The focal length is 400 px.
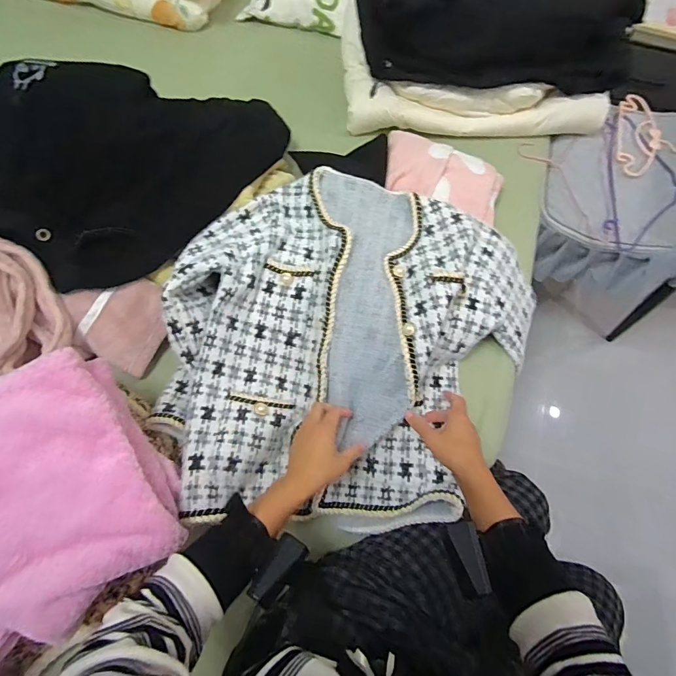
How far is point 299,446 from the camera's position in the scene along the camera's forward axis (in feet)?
1.73

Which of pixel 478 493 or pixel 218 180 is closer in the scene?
pixel 478 493

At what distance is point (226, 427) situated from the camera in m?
0.58

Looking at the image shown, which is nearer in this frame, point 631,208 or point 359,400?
point 359,400

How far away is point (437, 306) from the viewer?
59.0 cm

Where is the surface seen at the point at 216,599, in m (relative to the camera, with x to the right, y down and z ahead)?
(-0.120, 0.259, 0.399)

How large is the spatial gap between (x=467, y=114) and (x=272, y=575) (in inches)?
35.59

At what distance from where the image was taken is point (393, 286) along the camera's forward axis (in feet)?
2.11

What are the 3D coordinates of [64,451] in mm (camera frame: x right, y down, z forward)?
(-316, 131, 466)

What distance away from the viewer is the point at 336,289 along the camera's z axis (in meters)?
0.62

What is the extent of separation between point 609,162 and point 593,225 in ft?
0.56

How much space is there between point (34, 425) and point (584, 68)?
1.10m

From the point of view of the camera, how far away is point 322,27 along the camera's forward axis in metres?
1.01

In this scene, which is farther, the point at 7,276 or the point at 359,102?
the point at 359,102

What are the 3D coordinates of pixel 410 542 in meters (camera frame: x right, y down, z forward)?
(0.094, 0.268, 0.527)

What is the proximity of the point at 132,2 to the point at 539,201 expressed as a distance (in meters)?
1.10

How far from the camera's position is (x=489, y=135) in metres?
0.87

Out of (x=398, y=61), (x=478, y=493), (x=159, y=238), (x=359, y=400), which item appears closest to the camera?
(x=478, y=493)

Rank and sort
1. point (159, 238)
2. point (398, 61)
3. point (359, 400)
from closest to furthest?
point (359, 400), point (159, 238), point (398, 61)

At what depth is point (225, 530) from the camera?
1.431 ft

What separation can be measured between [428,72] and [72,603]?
1.00 m

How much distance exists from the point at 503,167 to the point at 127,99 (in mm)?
729

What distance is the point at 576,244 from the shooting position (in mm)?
858
